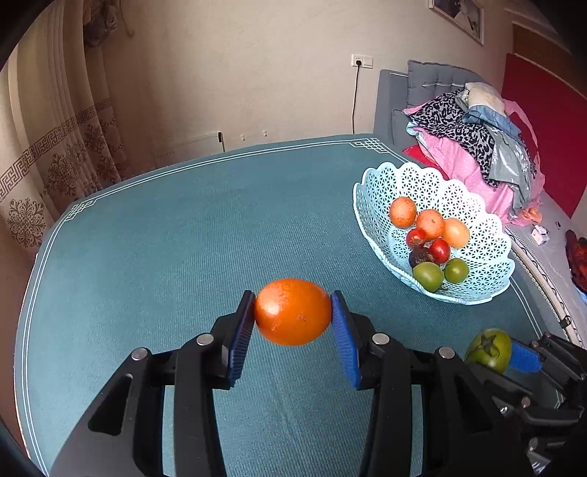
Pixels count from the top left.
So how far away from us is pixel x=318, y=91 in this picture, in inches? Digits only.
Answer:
47.0
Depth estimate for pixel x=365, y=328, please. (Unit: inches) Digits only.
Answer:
3.4
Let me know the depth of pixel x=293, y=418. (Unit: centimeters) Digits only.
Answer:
13.6
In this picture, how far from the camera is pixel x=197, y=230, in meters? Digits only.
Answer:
0.268
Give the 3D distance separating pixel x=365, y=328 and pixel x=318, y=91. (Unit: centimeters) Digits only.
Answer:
148.9
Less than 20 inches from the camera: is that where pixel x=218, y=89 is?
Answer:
nope
